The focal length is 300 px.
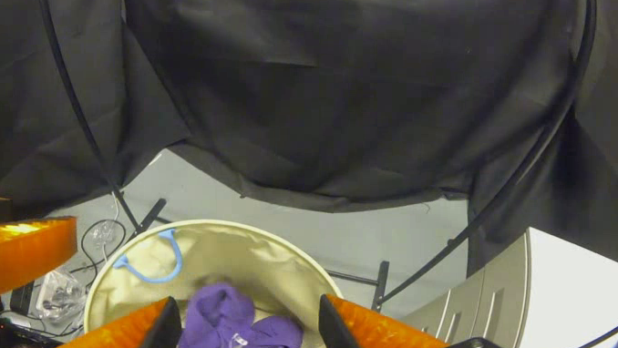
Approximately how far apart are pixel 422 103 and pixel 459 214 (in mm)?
703

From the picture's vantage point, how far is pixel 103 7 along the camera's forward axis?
22.32 inches

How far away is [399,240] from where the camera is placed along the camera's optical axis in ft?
3.489

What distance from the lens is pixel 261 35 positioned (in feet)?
2.086

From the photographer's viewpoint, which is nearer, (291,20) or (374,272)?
(291,20)

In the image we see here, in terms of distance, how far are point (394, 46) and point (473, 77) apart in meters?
0.223

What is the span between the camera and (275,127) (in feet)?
2.735

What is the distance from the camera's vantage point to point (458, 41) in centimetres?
55.4

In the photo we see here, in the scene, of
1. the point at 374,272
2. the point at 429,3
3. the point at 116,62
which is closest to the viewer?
the point at 429,3

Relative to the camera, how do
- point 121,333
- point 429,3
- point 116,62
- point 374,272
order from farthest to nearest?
1. point 374,272
2. point 116,62
3. point 429,3
4. point 121,333

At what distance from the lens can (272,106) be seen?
0.781 m

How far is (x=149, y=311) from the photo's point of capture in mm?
121

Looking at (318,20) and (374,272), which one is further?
(374,272)

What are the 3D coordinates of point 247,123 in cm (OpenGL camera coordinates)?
(-17.7, 16.9, -83.2)

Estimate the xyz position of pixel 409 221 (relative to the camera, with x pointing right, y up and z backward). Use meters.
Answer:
(0.409, -0.212, -1.109)

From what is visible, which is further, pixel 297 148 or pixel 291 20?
pixel 297 148

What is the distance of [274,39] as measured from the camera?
2.104ft

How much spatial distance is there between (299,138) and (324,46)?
319 mm

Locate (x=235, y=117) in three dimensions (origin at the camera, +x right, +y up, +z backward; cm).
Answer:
(-21.1, 19.0, -82.0)

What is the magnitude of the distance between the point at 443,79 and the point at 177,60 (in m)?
0.712

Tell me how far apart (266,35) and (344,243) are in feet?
2.668

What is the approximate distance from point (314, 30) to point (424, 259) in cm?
96.2

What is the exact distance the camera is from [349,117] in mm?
786
